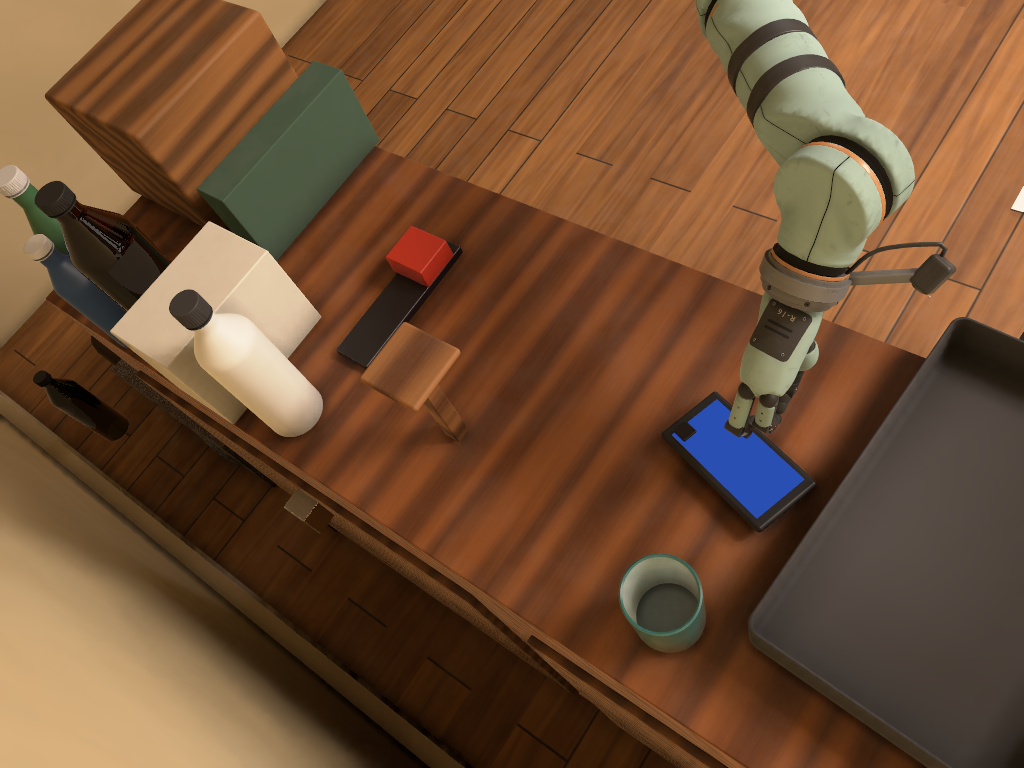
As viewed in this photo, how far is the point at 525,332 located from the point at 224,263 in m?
0.327

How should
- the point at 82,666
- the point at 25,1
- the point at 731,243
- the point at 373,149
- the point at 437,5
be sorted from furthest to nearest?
the point at 437,5, the point at 25,1, the point at 731,243, the point at 373,149, the point at 82,666

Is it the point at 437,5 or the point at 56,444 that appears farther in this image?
the point at 437,5

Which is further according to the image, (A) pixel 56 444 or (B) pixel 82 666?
(A) pixel 56 444

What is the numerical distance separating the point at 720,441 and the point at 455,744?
3.384ft

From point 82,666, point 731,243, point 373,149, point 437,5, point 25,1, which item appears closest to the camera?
point 82,666

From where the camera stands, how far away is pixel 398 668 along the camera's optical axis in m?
1.663

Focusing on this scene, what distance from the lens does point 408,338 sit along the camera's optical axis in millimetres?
780

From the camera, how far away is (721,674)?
0.710 meters

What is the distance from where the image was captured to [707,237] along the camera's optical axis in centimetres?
196.0

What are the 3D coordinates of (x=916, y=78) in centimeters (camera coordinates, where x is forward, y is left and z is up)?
(202.3, -95.3, 72.0)

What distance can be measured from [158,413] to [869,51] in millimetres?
1963

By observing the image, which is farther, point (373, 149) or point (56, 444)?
point (56, 444)

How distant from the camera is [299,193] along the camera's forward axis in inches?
41.58

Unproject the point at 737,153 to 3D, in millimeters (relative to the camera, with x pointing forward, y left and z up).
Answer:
(2053, -539, 551)

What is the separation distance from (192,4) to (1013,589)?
1092 mm

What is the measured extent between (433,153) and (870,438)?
69.71 inches

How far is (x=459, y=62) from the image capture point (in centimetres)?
247.3

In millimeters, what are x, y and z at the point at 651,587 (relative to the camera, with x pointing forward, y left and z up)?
(753, -122, -178)

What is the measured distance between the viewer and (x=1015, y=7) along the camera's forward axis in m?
2.048

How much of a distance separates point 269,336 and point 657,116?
1.514m

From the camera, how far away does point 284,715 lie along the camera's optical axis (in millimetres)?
1112

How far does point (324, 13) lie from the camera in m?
2.758
